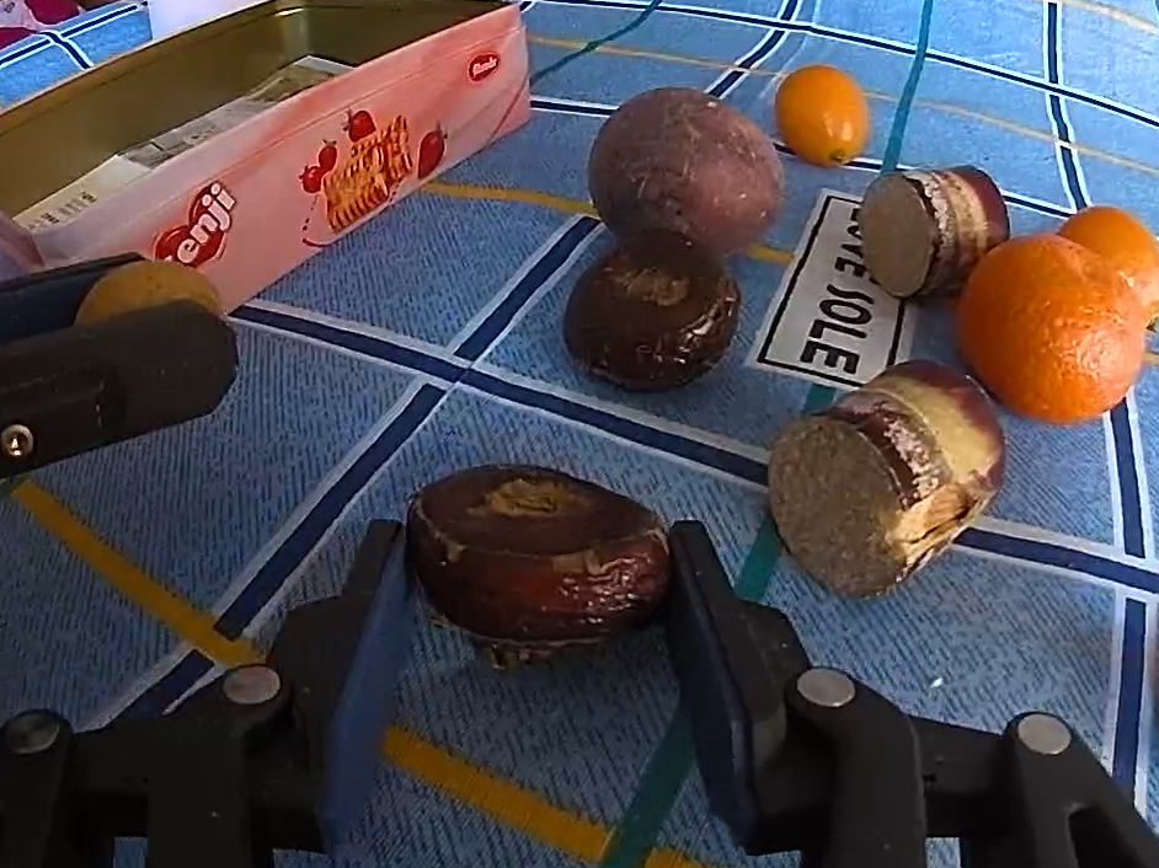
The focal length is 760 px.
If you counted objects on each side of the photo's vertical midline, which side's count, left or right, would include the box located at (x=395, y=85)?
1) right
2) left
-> 2
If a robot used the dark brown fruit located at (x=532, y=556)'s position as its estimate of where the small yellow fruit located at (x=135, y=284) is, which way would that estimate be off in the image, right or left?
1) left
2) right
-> 2
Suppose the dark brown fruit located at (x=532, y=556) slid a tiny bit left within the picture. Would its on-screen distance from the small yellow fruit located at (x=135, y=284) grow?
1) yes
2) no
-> 2
